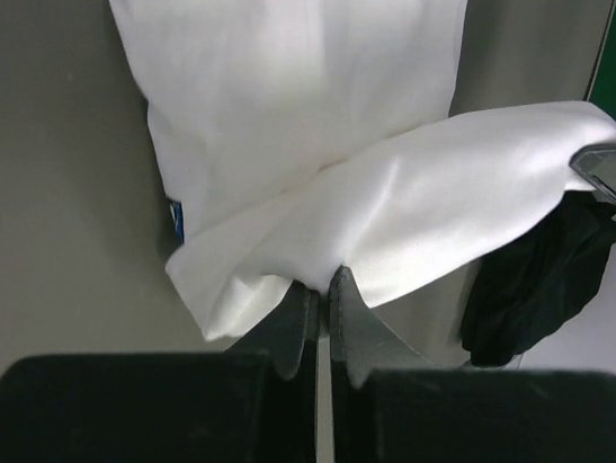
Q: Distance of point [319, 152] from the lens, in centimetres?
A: 25.2 cm.
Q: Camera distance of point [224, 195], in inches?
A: 8.9 in.
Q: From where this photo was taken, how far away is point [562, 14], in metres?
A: 0.400 m.
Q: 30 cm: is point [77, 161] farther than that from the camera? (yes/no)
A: No.
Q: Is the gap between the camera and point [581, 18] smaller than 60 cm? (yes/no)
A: Yes.
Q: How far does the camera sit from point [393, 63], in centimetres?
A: 26.6 cm.
